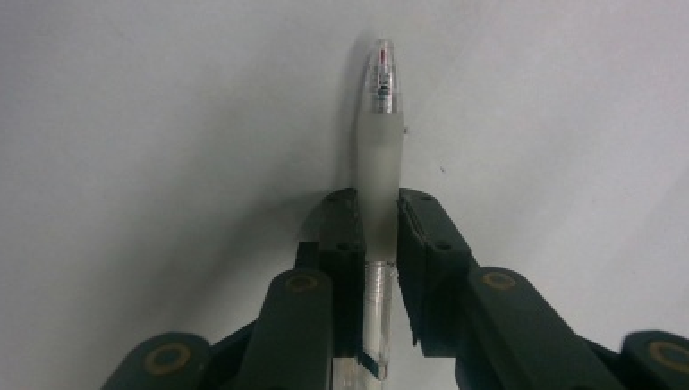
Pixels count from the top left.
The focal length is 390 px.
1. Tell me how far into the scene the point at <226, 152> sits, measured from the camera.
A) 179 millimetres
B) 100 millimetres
B) 100 millimetres
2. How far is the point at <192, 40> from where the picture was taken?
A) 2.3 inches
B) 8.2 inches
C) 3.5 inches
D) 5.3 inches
C) 3.5 inches
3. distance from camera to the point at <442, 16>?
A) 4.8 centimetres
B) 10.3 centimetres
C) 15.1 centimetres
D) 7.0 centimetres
B) 10.3 centimetres
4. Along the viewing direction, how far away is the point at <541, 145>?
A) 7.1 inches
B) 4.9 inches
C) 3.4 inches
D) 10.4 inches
B) 4.9 inches
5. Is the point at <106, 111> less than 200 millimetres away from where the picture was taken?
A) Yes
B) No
A) Yes
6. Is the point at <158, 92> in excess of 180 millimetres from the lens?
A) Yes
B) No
B) No
